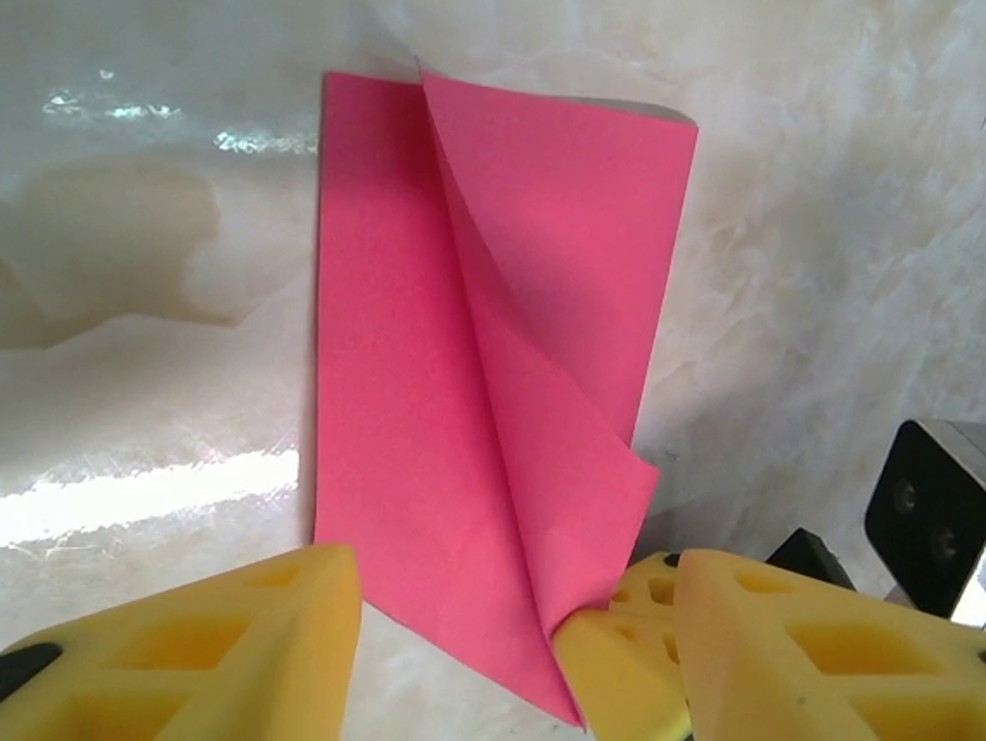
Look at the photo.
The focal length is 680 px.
In the gripper's own coordinates, how far up or down is the paper at [499, 225] from its approach axis? up by 30 millimeters
Robot self-check: advance 100 millimeters in gripper direction; still short of the paper at [499, 225]? no
Give the horizontal offset in the image from the fingertips to the paper at [499, 225]. left by 4 millimeters
